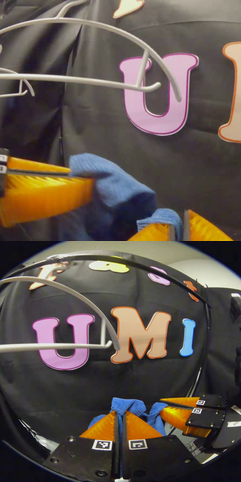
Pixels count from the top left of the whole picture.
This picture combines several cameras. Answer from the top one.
Hey, which is nearer the camera, pixel (200, 93) or pixel (129, 130)?
pixel (200, 93)
From the camera, how far is pixel (198, 88), in centimeters?
42.2 centimetres
I'm trying to figure out if pixel (113, 46) or pixel (181, 177) is closer to the camera. Which?
pixel (181, 177)
Relative to the camera, is pixel (169, 180) nearer than pixel (124, 62)? Answer yes or no.
yes
How far are pixel (169, 180) and pixel (181, 177) from each other, in centimeters?
4.7 centimetres
If you measured straight from pixel (129, 130) to pixel (198, 88) with a ruler, what would you get, in centimeters?
28.6 centimetres
